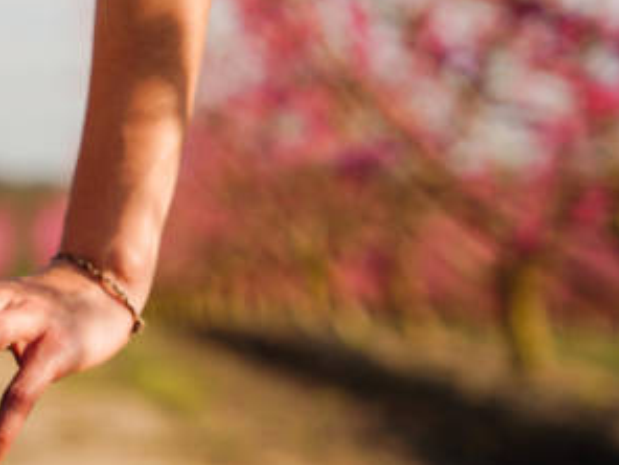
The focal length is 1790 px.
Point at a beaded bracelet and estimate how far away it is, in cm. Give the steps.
Position in the image: (105, 283)
Opposite edges: (57, 252), (143, 321)
Size in the image = √((143 − 57)² + (321 − 252)²) = 110 px
Actual size ≈ 5.5 cm
Distance from the camera = focal length × actual size ÷ size in the image = 1790 × 5.5 ÷ 110 = 89.5 cm
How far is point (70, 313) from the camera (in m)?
0.865
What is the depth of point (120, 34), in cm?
92.6
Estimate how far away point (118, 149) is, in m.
0.913
